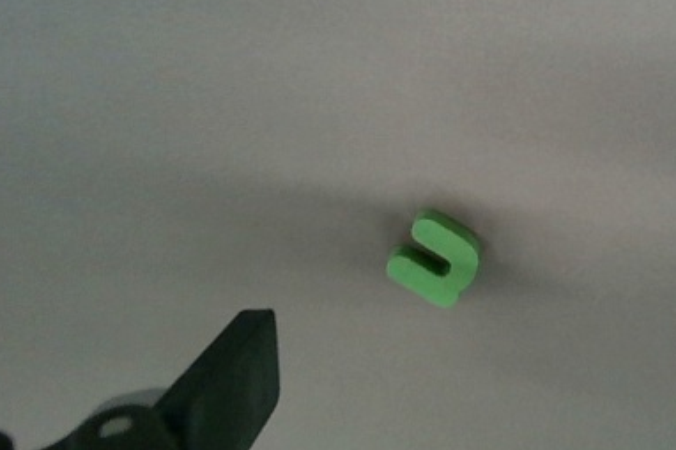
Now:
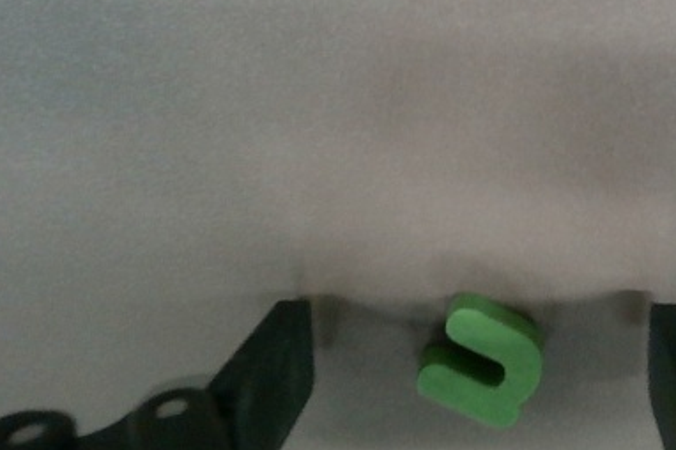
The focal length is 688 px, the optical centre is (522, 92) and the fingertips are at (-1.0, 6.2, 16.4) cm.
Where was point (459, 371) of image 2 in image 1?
[417, 263]
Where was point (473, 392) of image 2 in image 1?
[426, 279]
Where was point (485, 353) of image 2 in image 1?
[438, 252]
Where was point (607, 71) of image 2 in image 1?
[548, 60]
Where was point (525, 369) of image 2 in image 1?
[465, 266]
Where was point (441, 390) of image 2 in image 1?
[403, 275]
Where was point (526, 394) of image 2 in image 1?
[464, 284]
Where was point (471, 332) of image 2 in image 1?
[429, 236]
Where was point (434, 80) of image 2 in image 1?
[420, 52]
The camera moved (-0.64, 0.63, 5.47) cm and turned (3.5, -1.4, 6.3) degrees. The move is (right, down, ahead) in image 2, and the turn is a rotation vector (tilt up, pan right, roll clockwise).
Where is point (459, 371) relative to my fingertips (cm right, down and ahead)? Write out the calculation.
Match in image 1: (417, 263)
Lens distortion: small
Corrected for the turn = (417, 263) rotated by (-3.5, 1.4, -6.3) degrees = (454, 317)
Parallax in y = 317 - 371 = -54 px
Pixels from centre = 317 - 92 = 225 px
Depth = (focal length * move down - pixels from centre * move ahead) / parallax = (688 * 0.63 - 225 * 5.47) / (-54) = (433.44 - 1230.75) / (-54) = -797.31 / (-54) = 14.8 cm
Right of the camera = (x - centre x) * depth / focal length = (459 - 522) * 14.8 / 688 = -1.4 cm
Down from the camera = (y - centre y) * depth / focal length = (371 - 92) * 14.8 / 688 = 6.0 cm
Offset = (right, down, depth) - fingertips = (-1.4, 6.0, 14.8) - (-1.0, 6.2, 16.4) = (-0.4, -0.2, -1.6) cm
Between the fingers? yes
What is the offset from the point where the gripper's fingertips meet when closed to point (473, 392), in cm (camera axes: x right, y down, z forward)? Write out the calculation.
Match in image 1: (426, 279)
Lens distortion: small
Corrected for the turn = (426, 279) rotated by (-3.5, 1.4, -6.3) degrees = (465, 333)
Parallax in y = 333 - 392 = -59 px
Pixels from centre = 333 - 92 = 241 px
Depth = (focal length * move down - pixels from centre * move ahead) / parallax = (688 * 0.63 - 241 * 5.47) / (-59) = (433.44 - 1318.27) / (-59) = -884.83 / (-59) = 15.0 cm
Right of the camera = (x - centre x) * depth / focal length = (473 - 522) * 15.0 / 688 = -1.1 cm
Down from the camera = (y - centre y) * depth / focal length = (392 - 92) * 15.0 / 688 = 6.5 cm
Offset = (right, down, depth) - fingertips = (-1.1, 6.5, 15.0) - (-1.0, 6.2, 16.4) = (-0.1, 0.3, -1.4) cm
Between the fingers? yes
